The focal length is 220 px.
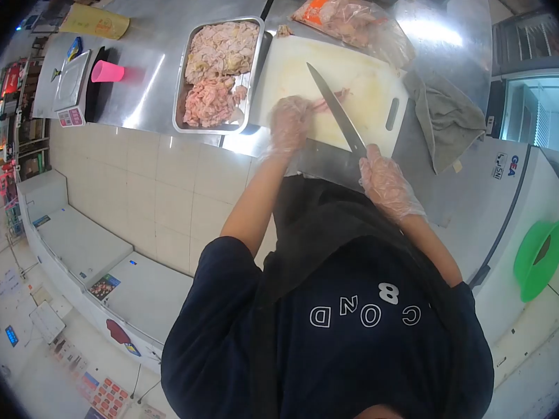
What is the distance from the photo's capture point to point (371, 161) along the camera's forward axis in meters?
0.350

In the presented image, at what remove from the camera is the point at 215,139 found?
0.511m

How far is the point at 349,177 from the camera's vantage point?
48.4 cm

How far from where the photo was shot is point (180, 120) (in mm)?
486

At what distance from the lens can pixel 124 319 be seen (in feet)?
3.589

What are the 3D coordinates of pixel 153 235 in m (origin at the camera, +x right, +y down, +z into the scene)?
(-1.172, 0.232, 1.745)

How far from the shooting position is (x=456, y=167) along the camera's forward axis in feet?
1.379

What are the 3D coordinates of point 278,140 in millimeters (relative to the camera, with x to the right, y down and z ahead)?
(-2, -137, 410)

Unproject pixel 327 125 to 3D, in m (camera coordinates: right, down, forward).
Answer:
(0.105, -0.190, 0.450)

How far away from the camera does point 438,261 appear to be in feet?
0.879

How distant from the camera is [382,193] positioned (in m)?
0.329

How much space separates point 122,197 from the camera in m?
1.673

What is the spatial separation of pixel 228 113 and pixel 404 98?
423 mm

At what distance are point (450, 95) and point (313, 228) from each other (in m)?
0.499

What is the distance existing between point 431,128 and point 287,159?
1.183 feet
